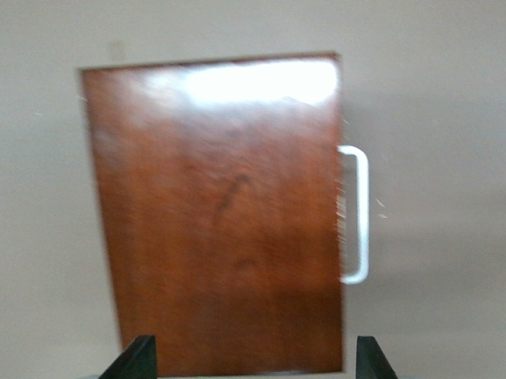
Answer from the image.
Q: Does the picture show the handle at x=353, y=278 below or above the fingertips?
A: above
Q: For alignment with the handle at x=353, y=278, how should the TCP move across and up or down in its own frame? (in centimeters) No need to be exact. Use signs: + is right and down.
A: 14, 8
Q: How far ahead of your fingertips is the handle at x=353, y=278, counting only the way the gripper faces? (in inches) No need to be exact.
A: 16
